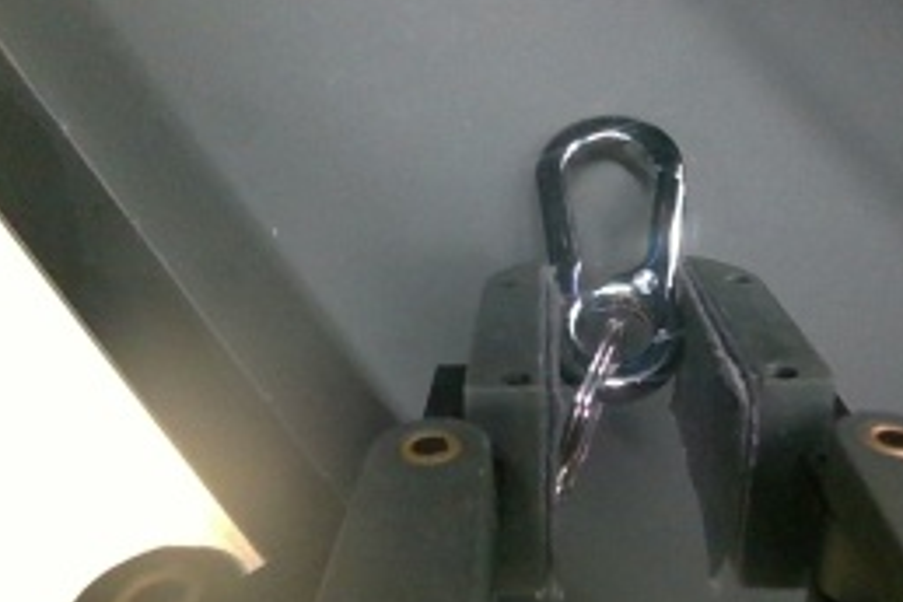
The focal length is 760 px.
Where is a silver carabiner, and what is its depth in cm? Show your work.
Pixel: (635, 295)
Endpoints: (556, 266), (680, 249)
Apparent size = sqrt((680 - 556)^2 + (266 - 249)^2) = 125 px
True size: about 1.8 cm
Depth = focal length * true size / apparent size = 760 * 1.8 / 125 = 10.9 cm
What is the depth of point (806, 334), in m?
0.13
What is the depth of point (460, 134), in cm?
12.9
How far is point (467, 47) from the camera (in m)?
0.13
